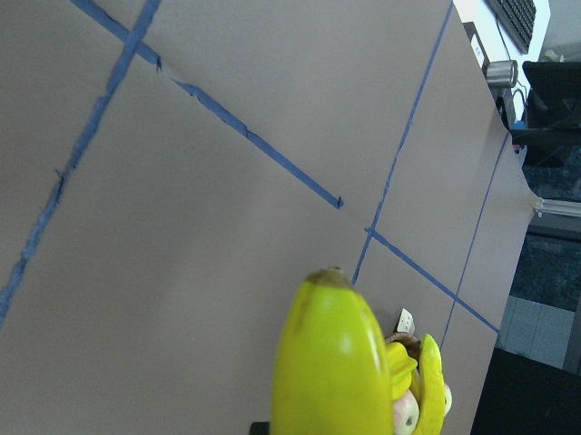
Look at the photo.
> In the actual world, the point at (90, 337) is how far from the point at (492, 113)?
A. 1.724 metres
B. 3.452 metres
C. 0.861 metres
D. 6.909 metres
C. 0.861 metres
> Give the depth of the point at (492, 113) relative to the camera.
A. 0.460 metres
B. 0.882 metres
B. 0.882 metres
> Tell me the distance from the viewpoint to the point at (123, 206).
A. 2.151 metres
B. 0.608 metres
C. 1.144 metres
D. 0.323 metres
D. 0.323 metres
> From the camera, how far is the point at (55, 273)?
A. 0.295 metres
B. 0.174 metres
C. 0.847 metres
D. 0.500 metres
A. 0.295 metres
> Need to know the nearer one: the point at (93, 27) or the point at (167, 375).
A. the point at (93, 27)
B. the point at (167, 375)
A. the point at (93, 27)
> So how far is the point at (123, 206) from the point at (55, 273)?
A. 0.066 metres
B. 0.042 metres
A. 0.066 metres
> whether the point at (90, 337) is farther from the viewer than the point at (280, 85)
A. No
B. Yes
A. No
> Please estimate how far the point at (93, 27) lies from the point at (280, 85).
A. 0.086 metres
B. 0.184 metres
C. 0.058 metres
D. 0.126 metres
B. 0.184 metres
